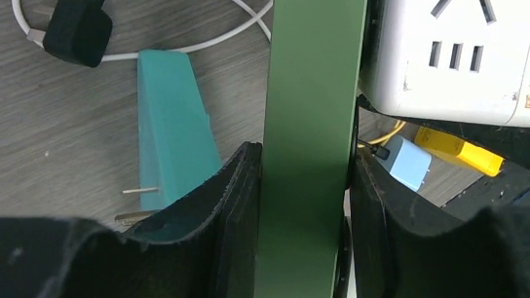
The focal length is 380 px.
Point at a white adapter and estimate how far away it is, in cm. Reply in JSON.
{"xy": [471, 29], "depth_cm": 11.1}
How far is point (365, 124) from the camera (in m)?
0.354
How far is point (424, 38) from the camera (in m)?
0.110
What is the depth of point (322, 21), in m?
0.112
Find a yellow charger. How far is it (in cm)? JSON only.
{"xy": [444, 146], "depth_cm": 35.0}
